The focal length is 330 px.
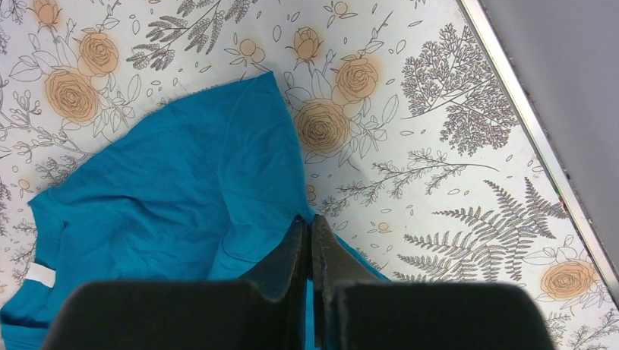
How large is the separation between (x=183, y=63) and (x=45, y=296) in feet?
0.889

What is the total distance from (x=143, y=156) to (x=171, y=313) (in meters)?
0.245

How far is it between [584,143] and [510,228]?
0.077 m

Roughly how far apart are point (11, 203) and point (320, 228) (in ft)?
0.990

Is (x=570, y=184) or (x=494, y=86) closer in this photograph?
(x=494, y=86)

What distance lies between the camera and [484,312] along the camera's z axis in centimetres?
3.1

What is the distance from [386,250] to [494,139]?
11.6cm

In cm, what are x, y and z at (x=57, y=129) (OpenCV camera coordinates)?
(-19.1, -3.5, 24.9)

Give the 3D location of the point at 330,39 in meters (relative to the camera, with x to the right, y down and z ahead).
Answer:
(0.013, -0.086, 0.209)

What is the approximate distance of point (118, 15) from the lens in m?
0.214

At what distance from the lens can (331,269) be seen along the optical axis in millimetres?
85

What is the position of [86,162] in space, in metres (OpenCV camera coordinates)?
(-0.172, -0.009, 0.254)

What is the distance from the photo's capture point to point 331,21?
0.673 ft

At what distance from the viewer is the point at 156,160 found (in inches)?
9.77

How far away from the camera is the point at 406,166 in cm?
23.7

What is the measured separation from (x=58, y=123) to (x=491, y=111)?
0.313 metres

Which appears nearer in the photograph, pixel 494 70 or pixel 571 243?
pixel 494 70

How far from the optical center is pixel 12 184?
271 mm

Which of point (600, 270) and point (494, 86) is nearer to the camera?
point (494, 86)

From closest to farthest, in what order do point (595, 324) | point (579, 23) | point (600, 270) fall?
point (579, 23), point (600, 270), point (595, 324)

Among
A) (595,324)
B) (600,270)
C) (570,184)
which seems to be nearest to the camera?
(570,184)

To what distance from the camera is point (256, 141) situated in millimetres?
220

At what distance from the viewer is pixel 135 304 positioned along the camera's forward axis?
3.3cm
